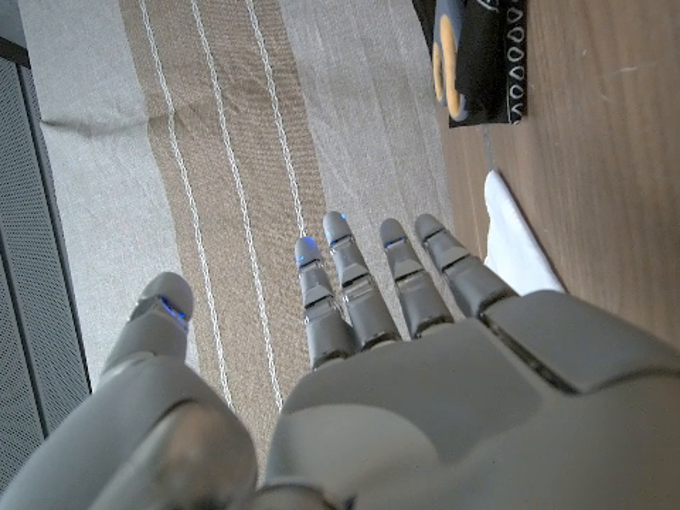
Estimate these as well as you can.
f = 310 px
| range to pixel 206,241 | 24 in |
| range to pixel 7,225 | 45 in |
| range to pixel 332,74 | 22 in |
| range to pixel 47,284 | 47 in |
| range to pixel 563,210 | 7 in |
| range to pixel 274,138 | 23 in |
